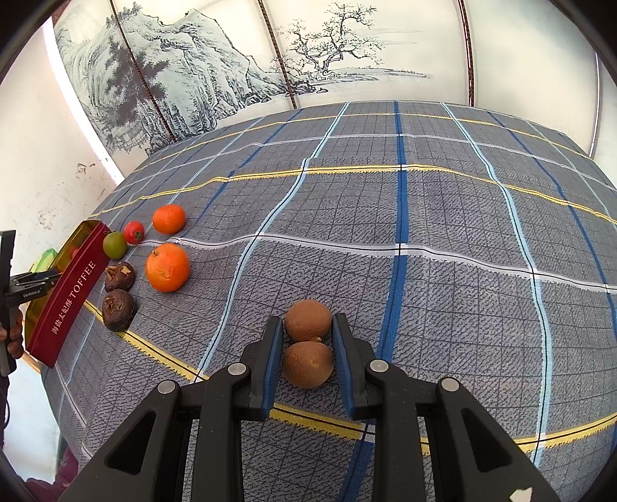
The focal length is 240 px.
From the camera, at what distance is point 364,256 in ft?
0.51

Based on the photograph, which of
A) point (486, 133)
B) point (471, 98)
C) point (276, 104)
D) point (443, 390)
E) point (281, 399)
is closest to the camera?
point (443, 390)

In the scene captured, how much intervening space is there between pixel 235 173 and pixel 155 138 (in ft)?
2.52

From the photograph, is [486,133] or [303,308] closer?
[303,308]

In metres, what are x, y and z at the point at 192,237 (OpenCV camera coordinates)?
(-0.116, -0.025, 0.220)

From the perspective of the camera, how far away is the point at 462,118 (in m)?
0.29

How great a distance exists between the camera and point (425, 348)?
105mm

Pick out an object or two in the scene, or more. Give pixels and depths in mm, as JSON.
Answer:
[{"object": "green tomato", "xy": [115, 245], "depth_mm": 232}, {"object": "red tomato", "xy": [134, 232], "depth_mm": 242}, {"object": "tabletop", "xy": [424, 216], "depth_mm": 164}]

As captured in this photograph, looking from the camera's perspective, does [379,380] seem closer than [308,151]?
Yes

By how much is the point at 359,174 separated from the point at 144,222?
0.30 m

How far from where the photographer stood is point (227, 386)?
0.07 m

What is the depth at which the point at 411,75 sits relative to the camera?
0.41m

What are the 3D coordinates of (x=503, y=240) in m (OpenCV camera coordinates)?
(0.146, -0.016, 0.131)

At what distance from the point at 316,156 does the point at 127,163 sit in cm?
110.8

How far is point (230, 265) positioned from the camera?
0.586 feet

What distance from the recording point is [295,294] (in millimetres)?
148

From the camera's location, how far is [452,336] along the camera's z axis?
105 millimetres

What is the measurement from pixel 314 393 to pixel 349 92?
25.79 inches
